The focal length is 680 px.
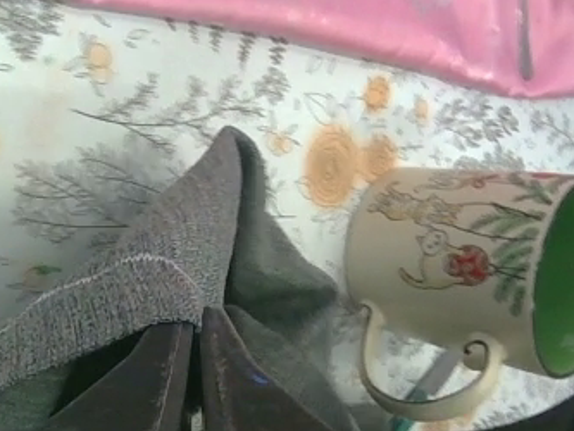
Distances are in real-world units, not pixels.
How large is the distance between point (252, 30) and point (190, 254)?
0.180 m

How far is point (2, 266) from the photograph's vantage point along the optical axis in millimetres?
250

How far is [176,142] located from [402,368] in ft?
0.769

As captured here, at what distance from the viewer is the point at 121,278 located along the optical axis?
14.5cm

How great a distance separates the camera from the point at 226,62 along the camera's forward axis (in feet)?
1.049

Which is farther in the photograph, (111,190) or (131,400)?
(111,190)

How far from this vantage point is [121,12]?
0.277m

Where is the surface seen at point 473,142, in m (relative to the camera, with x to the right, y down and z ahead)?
(0.125, -0.049, 0.481)

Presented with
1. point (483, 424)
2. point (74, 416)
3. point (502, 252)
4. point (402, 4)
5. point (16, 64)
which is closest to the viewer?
point (74, 416)

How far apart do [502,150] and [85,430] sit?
18.59 inches

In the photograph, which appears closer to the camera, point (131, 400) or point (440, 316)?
point (131, 400)

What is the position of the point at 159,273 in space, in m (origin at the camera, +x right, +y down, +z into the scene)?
(-0.028, 0.013, 0.147)

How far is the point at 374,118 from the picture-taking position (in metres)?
0.402

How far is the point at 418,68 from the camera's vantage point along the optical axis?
1.369 ft

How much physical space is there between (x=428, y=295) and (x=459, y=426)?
19.4cm

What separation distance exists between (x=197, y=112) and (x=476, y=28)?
9.04 inches

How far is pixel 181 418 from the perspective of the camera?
87 mm

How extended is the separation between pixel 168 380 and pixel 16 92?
187 millimetres

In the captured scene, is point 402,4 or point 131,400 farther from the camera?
point 402,4

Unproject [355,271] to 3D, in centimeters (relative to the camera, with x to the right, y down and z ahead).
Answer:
(3.8, 3.2, 39.2)

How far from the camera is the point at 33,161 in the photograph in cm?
25.5

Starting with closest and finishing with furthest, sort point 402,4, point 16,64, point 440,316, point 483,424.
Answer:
point 16,64
point 440,316
point 402,4
point 483,424

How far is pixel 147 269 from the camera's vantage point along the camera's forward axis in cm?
14.7
